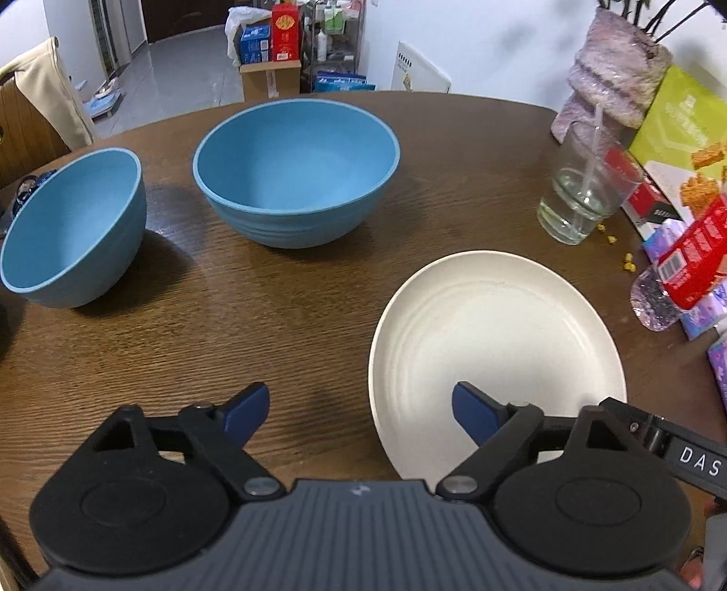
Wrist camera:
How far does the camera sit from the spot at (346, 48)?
148 centimetres
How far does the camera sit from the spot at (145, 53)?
251 centimetres
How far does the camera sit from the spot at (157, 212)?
27 centimetres
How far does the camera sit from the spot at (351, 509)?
5 centimetres
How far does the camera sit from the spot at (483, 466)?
7 centimetres
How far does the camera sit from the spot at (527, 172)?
36 centimetres
